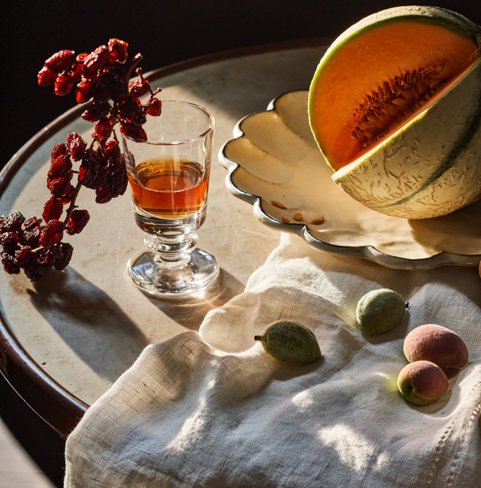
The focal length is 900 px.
Q1. What is the real-world size of the green unripe fruit at (290, 342) at its longest? Answer in a sentence.
A1. At its longest, the green unripe fruit at (290, 342) measures roughly 3.8 centimeters.

Q2. If you measured the longest edge of the stemmed glass at (171, 199) and of the fuzzy peach fruit at (436, 347), which would be greater? Answer in a sentence.
A2. Between the fuzzy peach fruit at (436, 347) and the stemmed glass at (171, 199), the bigger item is the stemmed glass.

Q3. How far away does the fuzzy peach fruit at (436, 347) sit from the point where this was shot? Answer in a sentence.
A3. The camera sees the fuzzy peach fruit at (436, 347) at a depth of 49.5 centimeters.

Q4. Can you estimate how wide the stemmed glass at (171, 199) actually is? Answer in a sentence.
A4. The real width of the stemmed glass at (171, 199) is roughly 4.6 centimeters.

Q5. From this photo, how wide is the green unripe fruit at (290, 342)? Tell me briefly.
A5. The green unripe fruit at (290, 342) is roughly 2.3 centimeters across.

Q6. Looking at the small pink peach at (422, 382), how wide is it? Answer in a sentence.
A6. The width of the small pink peach at (422, 382) is 2.7 centimeters.

